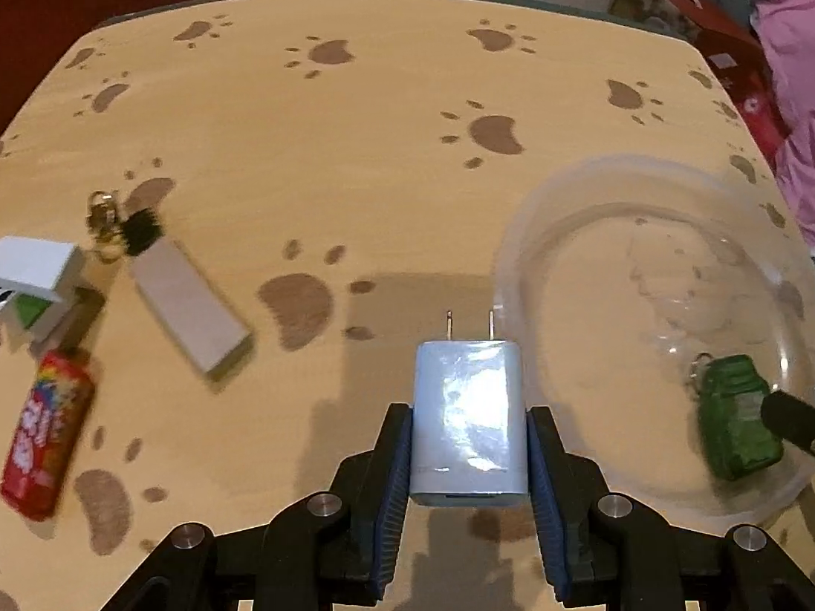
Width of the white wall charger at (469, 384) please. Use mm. 28
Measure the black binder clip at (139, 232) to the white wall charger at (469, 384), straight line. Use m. 0.220
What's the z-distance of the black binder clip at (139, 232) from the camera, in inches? 8.4
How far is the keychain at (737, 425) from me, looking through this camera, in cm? 20.1
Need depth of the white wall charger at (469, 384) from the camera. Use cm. 11.6
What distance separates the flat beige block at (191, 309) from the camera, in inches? 8.0
